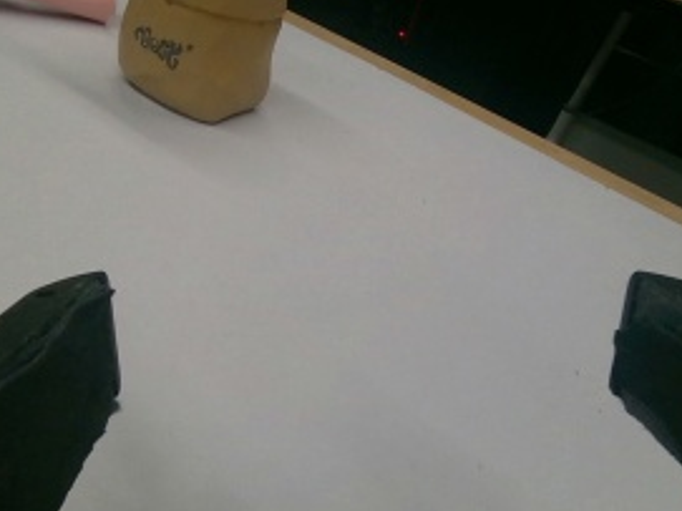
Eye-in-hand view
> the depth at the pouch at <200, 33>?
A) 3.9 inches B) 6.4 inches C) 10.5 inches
C
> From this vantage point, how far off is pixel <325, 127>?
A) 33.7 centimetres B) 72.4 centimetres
A
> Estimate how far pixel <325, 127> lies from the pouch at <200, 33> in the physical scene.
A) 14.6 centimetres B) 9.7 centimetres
B
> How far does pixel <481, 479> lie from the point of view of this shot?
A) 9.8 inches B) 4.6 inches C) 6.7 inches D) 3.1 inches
C
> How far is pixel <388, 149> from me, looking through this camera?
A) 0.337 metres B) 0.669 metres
A
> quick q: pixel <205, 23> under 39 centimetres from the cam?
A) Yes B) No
A
